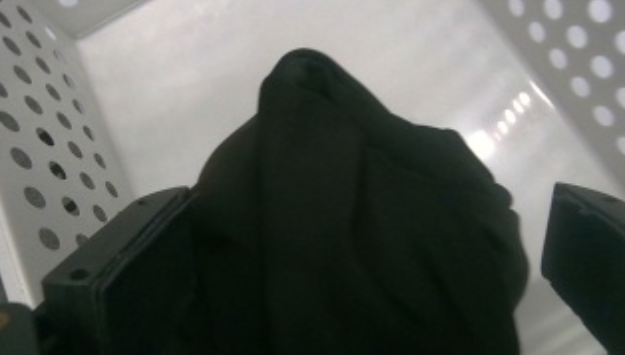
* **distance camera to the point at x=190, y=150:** 21 centimeters
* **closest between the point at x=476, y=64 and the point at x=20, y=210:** the point at x=20, y=210
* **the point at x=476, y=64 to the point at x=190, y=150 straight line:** 14 centimeters
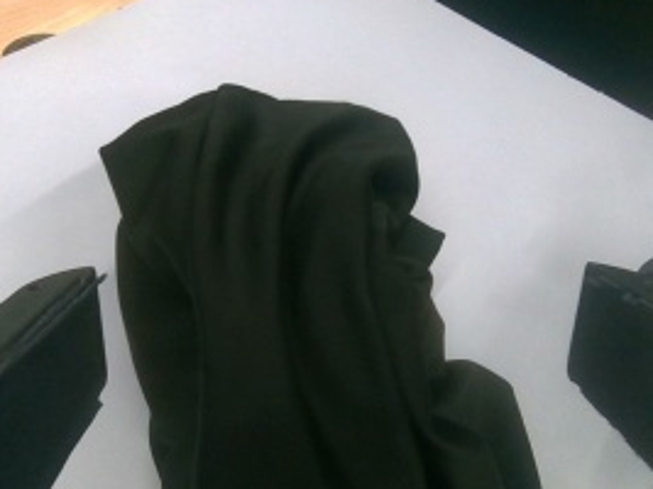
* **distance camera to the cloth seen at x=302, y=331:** 13 centimeters
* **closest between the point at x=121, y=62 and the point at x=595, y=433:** the point at x=595, y=433
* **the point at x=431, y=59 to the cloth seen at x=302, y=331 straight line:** 30 centimeters
